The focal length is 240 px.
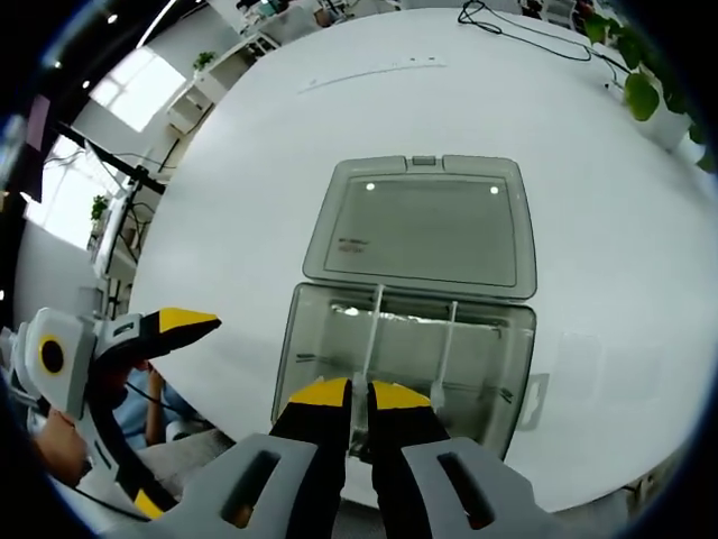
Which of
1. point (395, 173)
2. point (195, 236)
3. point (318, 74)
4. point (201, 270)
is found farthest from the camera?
point (318, 74)

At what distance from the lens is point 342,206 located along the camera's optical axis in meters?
0.20

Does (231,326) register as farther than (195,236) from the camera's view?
No

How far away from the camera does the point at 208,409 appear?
0.22 meters

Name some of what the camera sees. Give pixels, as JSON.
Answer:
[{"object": "thin clear plastic divider", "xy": [359, 410]}]

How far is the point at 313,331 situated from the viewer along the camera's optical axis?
184 millimetres

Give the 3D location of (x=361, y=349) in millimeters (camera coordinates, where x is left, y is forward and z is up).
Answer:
(-2, 182, -60)

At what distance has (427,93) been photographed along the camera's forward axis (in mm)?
238

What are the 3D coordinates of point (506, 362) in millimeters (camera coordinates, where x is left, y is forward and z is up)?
(-107, 141, -64)

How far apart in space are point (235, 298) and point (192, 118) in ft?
15.43

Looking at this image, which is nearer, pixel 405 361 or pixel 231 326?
pixel 405 361

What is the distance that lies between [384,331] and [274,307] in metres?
0.11

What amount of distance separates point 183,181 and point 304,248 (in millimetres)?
482

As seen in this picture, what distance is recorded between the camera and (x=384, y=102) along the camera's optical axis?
258 mm

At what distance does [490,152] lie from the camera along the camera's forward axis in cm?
18.8

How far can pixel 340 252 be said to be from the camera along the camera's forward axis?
0.593 ft

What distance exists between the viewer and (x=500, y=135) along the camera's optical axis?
0.618 ft

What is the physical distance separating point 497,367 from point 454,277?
0.08m
